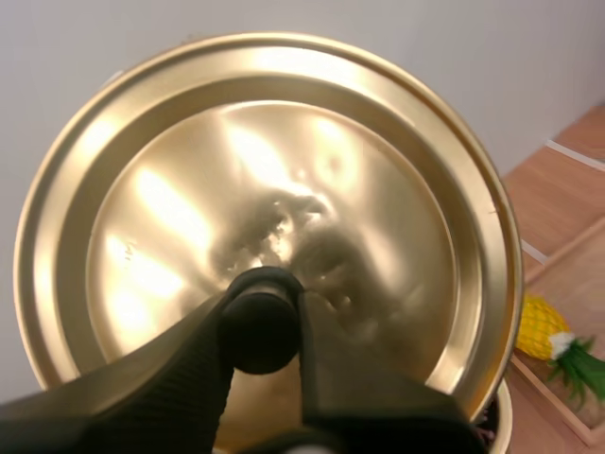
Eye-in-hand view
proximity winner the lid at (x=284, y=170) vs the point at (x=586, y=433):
The lid at (x=284, y=170).
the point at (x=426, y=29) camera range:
36.9 cm.
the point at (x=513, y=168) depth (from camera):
57.5 cm.
